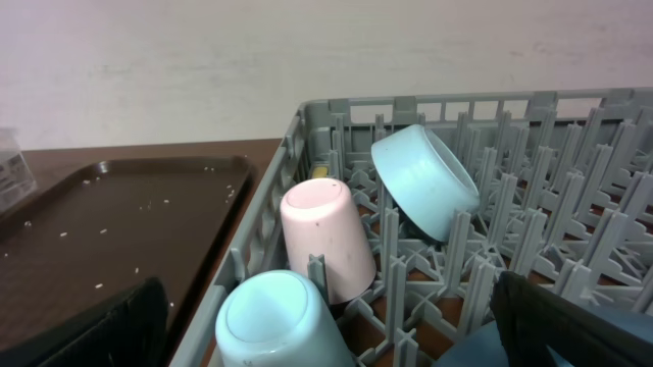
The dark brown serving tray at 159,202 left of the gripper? Yes
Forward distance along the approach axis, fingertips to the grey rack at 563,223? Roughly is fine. About 0.19 meters
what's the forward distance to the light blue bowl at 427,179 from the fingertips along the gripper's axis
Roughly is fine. About 0.18 meters
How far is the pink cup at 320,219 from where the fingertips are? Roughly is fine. About 0.14 meters
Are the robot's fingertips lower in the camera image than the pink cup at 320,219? Yes
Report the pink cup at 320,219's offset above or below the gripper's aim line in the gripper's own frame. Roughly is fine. Down: 0.05 meters
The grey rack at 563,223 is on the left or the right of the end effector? Right
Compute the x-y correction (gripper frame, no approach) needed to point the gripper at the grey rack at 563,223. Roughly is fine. Right: 0.22 meters, down: 0.09 meters
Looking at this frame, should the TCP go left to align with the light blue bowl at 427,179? No
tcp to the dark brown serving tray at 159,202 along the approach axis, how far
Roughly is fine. About 0.33 meters
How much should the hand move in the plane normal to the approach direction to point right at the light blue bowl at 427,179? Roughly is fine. Right: 0.08 meters, down: 0.04 meters
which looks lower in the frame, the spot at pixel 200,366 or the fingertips The spot at pixel 200,366
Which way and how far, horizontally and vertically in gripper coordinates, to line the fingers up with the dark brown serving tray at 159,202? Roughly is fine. Left: 0.23 meters, down: 0.15 meters
